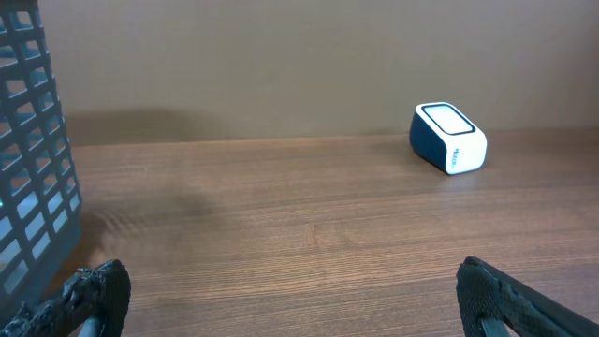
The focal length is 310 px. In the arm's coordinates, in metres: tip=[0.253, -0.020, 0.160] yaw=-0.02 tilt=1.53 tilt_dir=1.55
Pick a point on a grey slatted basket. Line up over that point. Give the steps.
Grey slatted basket: at (40, 196)
Spot straight below the gripper: below the image
Error right in the image ~ -0.241 m
Error up in the image ~ 0.167 m
Image right, in the arm's axes = (cos(yaw), sin(yaw)) = (cos(-0.02), sin(-0.02)) = (1.000, -0.020)
Image up, in the arm's axes = (-sin(yaw), cos(yaw)) = (0.020, 1.000)
Move = error right * image right + error up * image up = -0.241 * (1.000, -0.020) + 0.167 * (0.020, 1.000) = (-0.238, 0.172) m
New position = tip + move = (0.253, -0.020) + (-0.238, 0.172) = (0.015, 0.152) m
Distance to move = sqrt((-0.238)**2 + 0.172**2) = 0.294 m
Lined up before moving (within 0.02 m)? 0.294 >= 0.02, so no
